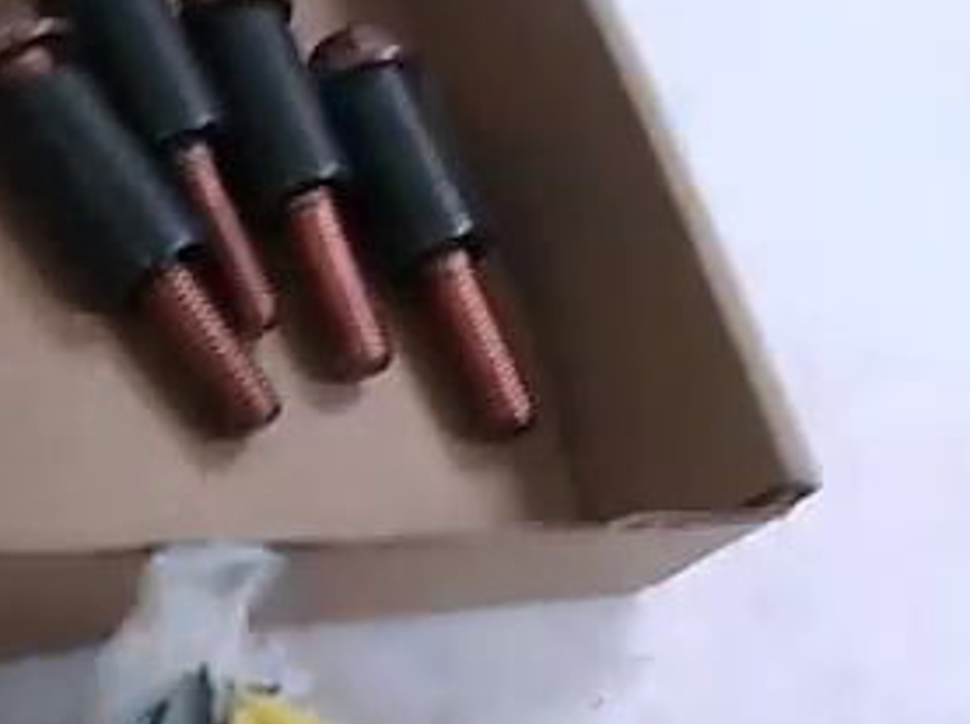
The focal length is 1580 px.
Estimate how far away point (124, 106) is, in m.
0.242
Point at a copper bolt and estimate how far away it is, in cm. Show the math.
Position in the image: (173, 306)
Edges: (152, 276), (258, 425)
Span in the image = sqrt((258 - 152)^2 + (425 - 276)^2) = 183 px
Actual span ≈ 2.7 cm
Depth = focal length * actual span / span in the image = 1580 * 2.7 / 183 = 23.3 cm
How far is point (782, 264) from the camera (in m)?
0.324
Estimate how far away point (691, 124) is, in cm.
33.4
